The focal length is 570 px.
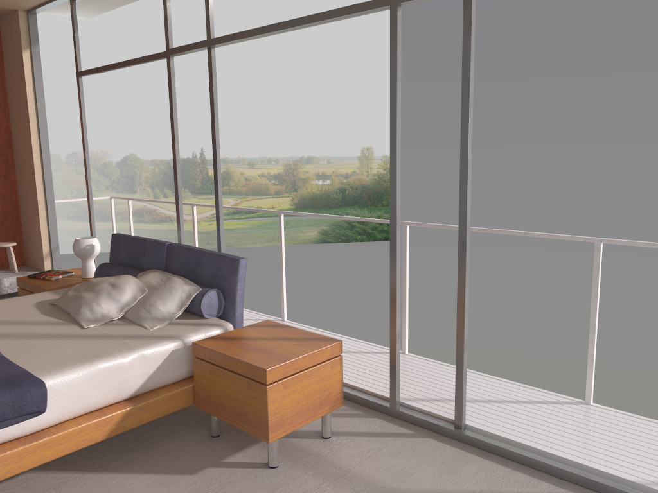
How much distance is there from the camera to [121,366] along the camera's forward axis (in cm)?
297

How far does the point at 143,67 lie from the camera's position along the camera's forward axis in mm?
22175

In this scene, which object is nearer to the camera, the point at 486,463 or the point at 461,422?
the point at 486,463

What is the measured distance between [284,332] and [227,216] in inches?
815

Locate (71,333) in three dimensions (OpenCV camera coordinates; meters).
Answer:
(-1.52, 0.51, 3.36)

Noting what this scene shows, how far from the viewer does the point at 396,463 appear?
9.70ft

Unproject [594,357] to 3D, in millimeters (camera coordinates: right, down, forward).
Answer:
(1562, 657, 3359)

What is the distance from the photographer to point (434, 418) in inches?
130

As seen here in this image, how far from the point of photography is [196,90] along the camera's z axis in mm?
22593

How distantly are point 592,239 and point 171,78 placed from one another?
3.32 m

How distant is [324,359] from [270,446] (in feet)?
1.72

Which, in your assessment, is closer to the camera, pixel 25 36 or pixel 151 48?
pixel 25 36

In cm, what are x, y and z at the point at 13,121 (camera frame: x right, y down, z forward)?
(-367, -146, 664)

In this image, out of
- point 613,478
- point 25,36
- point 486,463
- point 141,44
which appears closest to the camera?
point 613,478

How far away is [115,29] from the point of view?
2182 centimetres

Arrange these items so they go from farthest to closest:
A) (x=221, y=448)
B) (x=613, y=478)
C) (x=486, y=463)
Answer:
(x=221, y=448)
(x=486, y=463)
(x=613, y=478)

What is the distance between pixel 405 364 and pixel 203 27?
21155 millimetres

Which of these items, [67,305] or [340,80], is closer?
[67,305]

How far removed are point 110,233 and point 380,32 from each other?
13.7 meters

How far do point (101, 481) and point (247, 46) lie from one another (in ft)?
71.7

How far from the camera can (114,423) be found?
291 cm

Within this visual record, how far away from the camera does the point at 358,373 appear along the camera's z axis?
12.9 ft

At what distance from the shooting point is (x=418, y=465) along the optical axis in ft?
9.62
